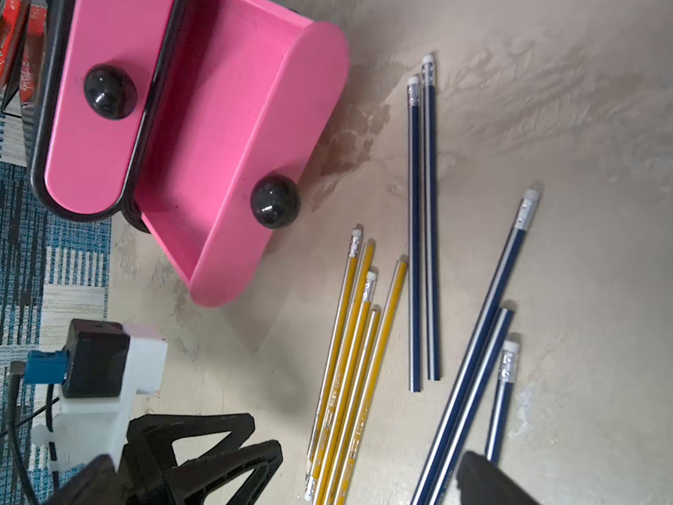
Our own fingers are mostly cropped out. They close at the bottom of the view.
**Question:** Work out how far left or right the thin yellow wooden pencil located at (358, 234) is from the claw. Measure in centimetres.
**Answer:** 5.0 centimetres right, roughly.

**Question:** Please estimate how far the thin yellow wooden pencil located at (358, 234) lies ahead of the gripper tips along its pointing axis. Measure in centimetres.
**Answer:** About 18.5 centimetres along the axis.

